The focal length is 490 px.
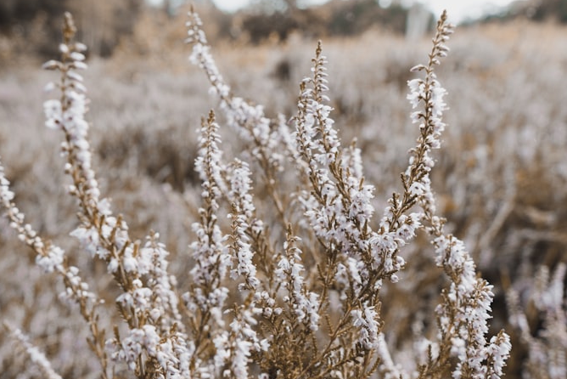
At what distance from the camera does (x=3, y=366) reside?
244 centimetres

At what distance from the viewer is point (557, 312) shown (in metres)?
2.40

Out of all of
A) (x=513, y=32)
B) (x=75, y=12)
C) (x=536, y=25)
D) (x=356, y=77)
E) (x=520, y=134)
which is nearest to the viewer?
(x=520, y=134)

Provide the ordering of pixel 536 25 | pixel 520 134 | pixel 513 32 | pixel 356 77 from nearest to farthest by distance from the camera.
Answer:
pixel 520 134 < pixel 356 77 < pixel 513 32 < pixel 536 25

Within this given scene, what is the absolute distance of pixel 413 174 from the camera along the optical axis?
35.4 inches

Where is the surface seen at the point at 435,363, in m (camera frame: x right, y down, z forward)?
(0.31, 0.36, 1.01)

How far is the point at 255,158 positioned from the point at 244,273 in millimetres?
473

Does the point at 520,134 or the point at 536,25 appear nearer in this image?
the point at 520,134

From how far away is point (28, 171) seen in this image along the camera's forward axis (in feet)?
15.5

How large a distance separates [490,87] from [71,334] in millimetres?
5883

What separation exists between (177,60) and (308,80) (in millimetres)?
10205

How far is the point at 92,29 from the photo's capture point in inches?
996

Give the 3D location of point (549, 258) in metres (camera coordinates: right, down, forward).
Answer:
(1.84, 0.49, 3.52)

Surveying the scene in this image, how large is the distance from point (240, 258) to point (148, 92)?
749cm

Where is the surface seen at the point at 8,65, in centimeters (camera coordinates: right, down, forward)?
(-851, -385, 1473)

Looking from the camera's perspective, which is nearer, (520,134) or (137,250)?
(137,250)

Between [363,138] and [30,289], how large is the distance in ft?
10.2

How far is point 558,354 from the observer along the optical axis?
2.15 metres

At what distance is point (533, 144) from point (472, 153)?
53 cm

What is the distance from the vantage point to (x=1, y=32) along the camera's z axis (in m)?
22.8

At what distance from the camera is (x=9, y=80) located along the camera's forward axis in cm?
1229

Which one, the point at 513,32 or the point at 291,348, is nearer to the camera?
the point at 291,348

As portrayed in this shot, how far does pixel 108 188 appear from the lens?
4.23m
